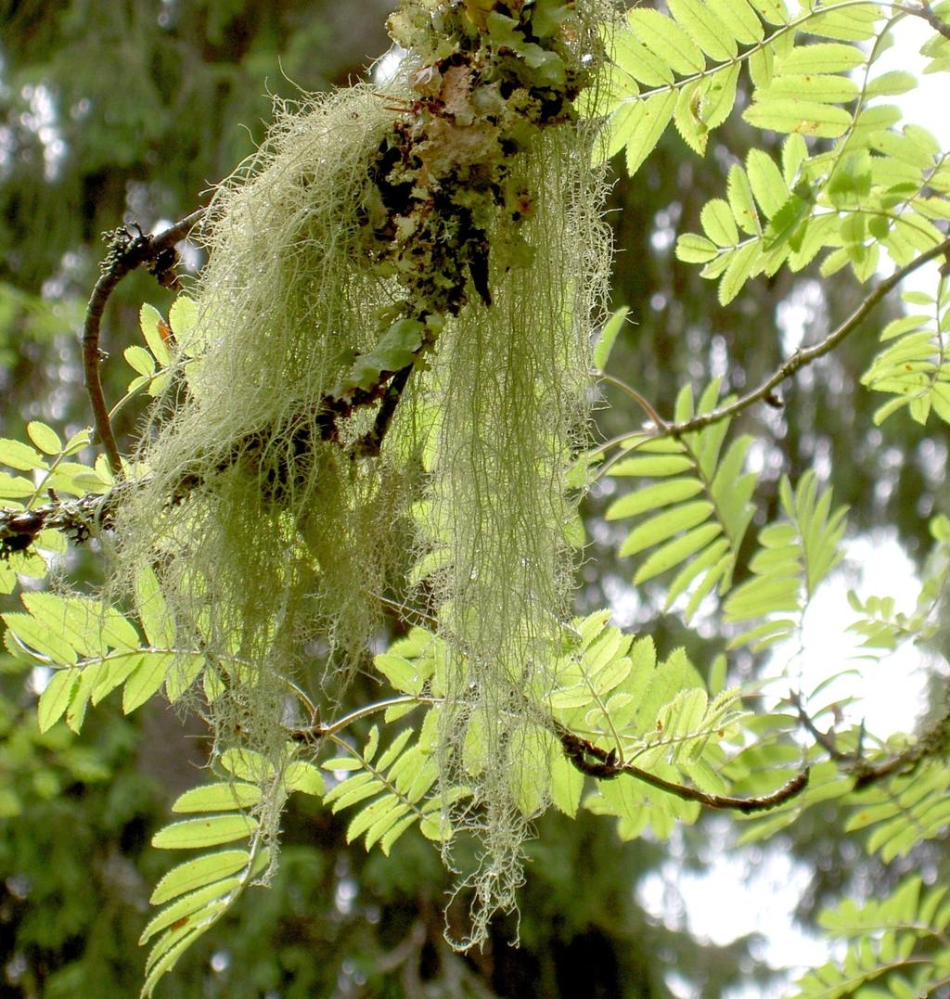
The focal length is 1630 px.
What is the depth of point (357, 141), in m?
0.672
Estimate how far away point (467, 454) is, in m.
0.694
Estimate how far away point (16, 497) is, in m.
0.814
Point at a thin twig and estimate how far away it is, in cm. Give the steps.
Location: (99, 298)
Endpoints: (113, 471), (145, 236)
Apparent size = √((145 - 113)² + (471 - 236)²) = 237 px
Actual size ≈ 11.0 cm
Distance from the camera = focal length × actual size / apparent size = 1630 × 11.0 / 237 = 75.7 cm
